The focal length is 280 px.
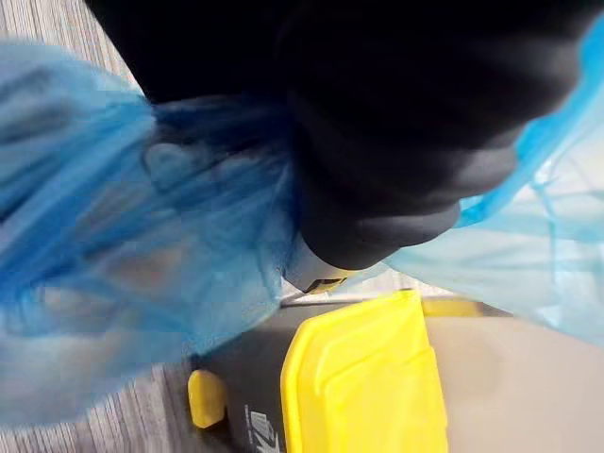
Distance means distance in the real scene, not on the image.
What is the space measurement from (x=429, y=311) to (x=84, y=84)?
1.731ft

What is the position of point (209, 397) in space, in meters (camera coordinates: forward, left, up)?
(0.569, 0.197, -0.323)

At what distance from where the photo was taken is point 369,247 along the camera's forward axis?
0.092 metres

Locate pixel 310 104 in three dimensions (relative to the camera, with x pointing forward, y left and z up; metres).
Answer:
(0.065, 0.000, 0.030)

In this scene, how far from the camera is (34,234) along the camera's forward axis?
10.7 centimetres

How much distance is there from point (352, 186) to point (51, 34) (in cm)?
77.8

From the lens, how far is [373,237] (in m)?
0.084

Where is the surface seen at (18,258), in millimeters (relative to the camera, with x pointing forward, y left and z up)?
(106, 109, -8)

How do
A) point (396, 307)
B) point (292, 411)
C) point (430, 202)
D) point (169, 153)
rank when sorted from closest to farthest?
point (430, 202) → point (169, 153) → point (292, 411) → point (396, 307)

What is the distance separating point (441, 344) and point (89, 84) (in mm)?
557

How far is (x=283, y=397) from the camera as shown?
30.3 centimetres

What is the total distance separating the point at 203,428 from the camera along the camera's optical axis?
59.8 centimetres

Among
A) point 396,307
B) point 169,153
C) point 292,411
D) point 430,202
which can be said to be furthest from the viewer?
point 396,307

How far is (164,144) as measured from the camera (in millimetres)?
101

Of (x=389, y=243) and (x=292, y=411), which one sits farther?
(x=292, y=411)

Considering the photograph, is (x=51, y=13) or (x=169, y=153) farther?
(x=51, y=13)

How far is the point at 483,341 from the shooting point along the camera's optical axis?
45.3 cm

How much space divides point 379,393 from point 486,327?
0.211m

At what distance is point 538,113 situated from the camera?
0.050 m

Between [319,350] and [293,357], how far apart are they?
0.030 meters

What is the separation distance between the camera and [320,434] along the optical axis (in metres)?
0.297

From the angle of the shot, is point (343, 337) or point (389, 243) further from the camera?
point (343, 337)

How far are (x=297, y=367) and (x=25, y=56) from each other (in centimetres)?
31.7
